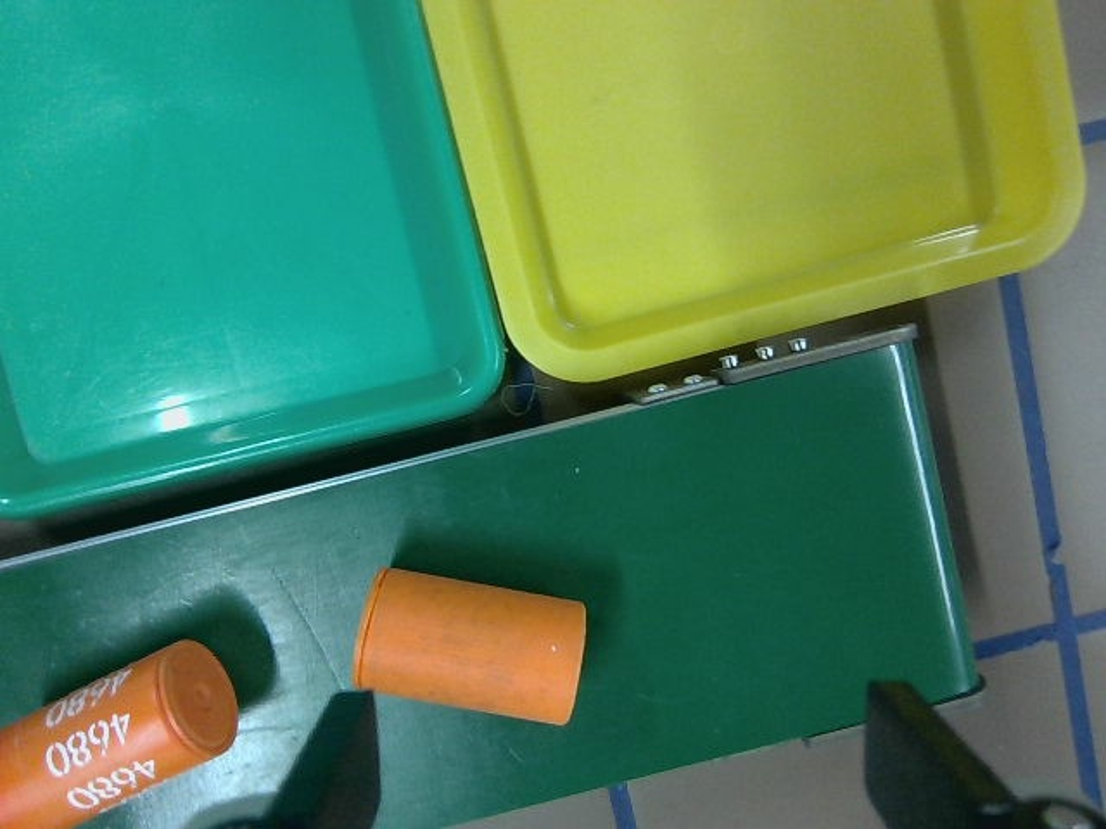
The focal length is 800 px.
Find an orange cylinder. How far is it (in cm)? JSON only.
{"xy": [132, 729], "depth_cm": 28.8}
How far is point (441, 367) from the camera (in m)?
0.377
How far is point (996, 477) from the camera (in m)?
0.394
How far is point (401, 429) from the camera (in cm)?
36.0
